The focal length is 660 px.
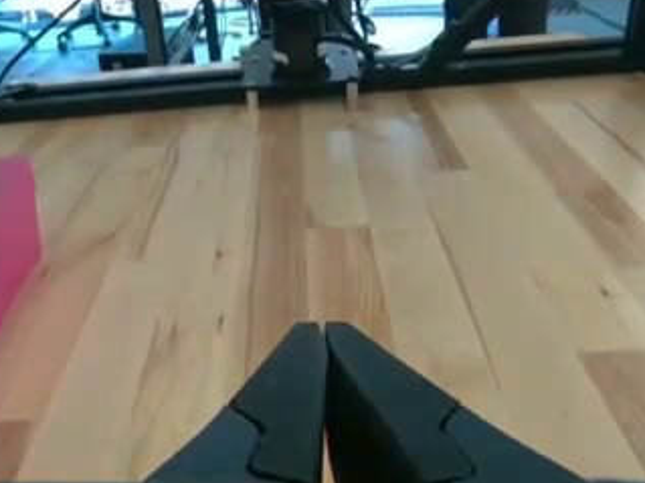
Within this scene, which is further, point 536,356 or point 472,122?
point 472,122

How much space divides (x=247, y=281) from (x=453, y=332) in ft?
0.41

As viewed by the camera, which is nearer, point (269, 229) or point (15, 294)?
point (15, 294)

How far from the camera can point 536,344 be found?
0.33 m

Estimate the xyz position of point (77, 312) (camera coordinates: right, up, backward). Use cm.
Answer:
(-14.6, -4.2, -37.7)

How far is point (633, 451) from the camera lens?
274 millimetres

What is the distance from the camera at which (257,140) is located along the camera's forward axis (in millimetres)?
601

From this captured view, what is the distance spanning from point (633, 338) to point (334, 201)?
8.71 inches

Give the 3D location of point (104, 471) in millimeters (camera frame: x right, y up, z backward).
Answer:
(-94, -99, -273)

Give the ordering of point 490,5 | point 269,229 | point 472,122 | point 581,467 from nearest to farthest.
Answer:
1. point 581,467
2. point 269,229
3. point 472,122
4. point 490,5

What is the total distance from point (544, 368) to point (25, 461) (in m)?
0.24

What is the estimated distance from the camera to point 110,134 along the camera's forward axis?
2.116 ft

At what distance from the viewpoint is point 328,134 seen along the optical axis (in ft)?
1.98

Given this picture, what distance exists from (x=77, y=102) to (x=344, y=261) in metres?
0.43

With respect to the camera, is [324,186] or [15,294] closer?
[15,294]

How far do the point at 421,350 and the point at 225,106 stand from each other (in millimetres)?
441

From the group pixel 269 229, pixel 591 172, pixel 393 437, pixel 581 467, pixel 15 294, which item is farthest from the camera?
pixel 591 172

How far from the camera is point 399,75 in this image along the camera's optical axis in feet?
2.28

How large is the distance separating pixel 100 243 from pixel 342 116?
0.29 meters

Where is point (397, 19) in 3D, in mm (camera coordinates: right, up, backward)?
(402, 1224, -3651)

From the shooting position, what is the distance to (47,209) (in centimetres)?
50.3

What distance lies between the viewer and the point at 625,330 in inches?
13.42

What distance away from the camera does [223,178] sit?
533mm
